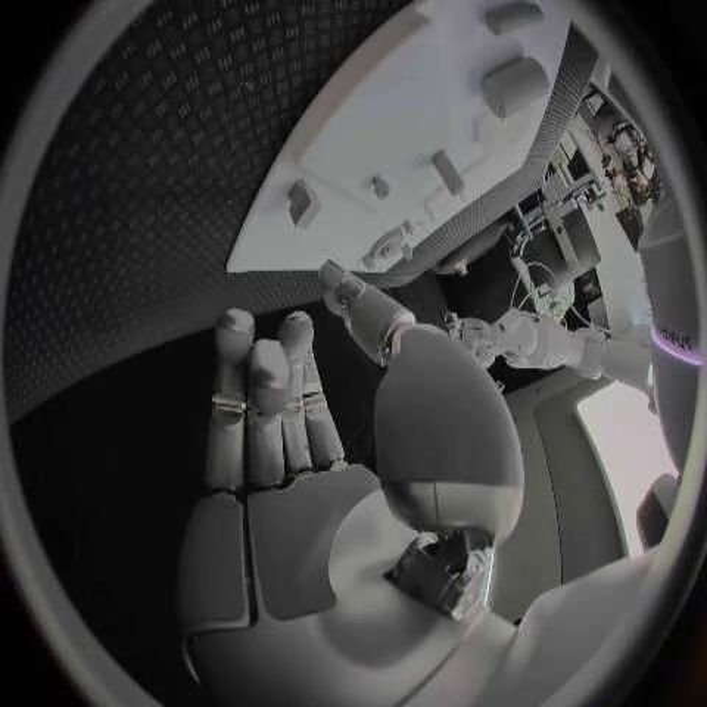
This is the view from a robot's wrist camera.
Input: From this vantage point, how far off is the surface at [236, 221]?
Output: 13.1 cm.
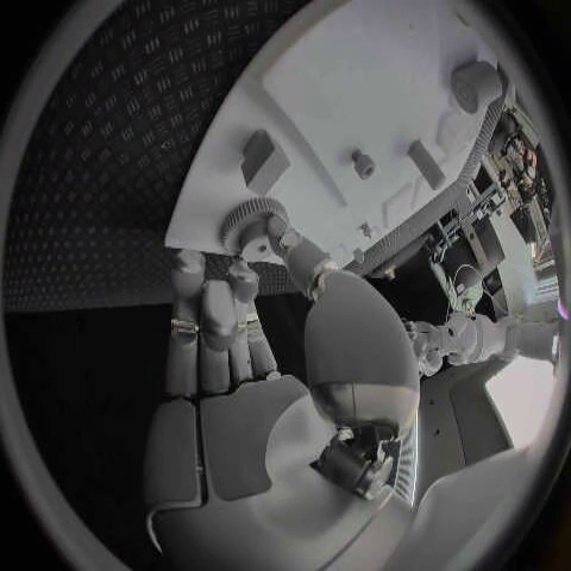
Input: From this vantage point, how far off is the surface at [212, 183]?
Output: 8.7 cm.
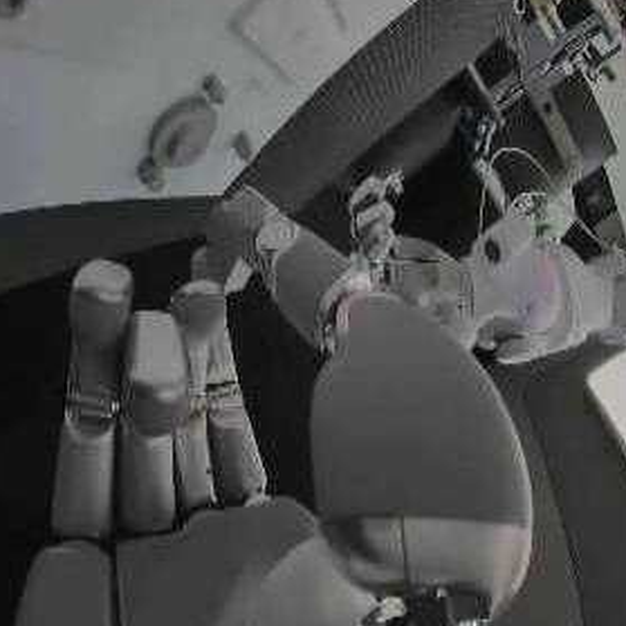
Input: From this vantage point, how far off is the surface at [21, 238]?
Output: 16.6 cm.
